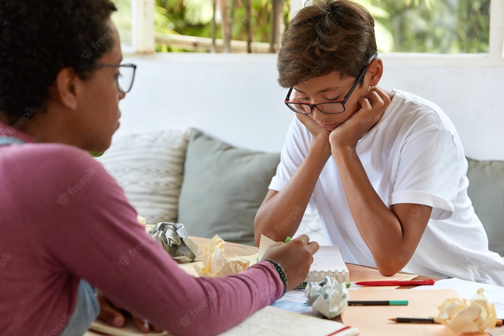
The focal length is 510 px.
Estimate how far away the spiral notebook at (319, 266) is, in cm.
125.0
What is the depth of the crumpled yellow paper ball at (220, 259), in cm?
117.8
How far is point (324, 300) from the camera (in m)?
0.988
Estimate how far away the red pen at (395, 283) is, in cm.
120.5
